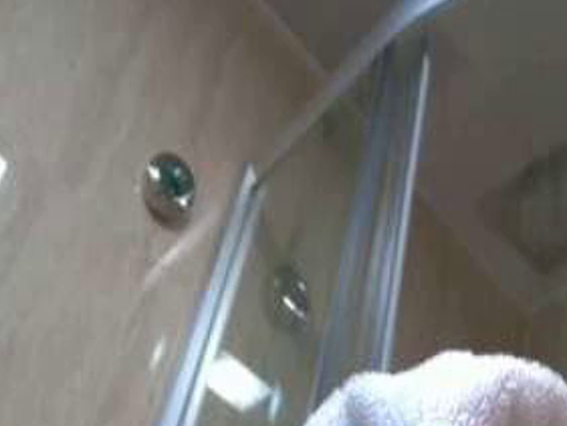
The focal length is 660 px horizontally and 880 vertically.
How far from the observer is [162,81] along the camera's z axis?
127.3 centimetres

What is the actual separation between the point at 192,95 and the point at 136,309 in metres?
0.37

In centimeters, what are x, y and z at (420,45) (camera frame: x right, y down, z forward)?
(21.2, -19.3, 99.6)

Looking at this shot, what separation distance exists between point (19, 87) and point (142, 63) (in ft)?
0.75

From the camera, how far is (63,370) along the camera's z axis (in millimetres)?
977

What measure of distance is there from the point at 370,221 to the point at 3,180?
21.93 inches

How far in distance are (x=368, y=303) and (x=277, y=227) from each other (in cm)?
54.2

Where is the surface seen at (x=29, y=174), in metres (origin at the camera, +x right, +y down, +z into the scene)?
(-0.376, -0.041, 1.053)

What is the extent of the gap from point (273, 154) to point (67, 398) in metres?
0.48

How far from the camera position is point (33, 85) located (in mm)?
1110

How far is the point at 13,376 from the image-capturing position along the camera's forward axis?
3.071ft

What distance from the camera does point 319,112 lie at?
45.88 inches

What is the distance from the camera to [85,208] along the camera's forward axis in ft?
3.57

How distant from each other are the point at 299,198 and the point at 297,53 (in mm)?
406

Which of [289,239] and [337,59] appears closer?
[289,239]

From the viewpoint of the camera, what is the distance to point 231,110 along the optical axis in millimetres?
1357

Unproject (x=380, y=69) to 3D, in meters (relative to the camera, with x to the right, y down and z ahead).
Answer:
(0.154, -0.168, 1.024)

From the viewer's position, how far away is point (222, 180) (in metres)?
1.28

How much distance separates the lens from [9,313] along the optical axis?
96.4cm
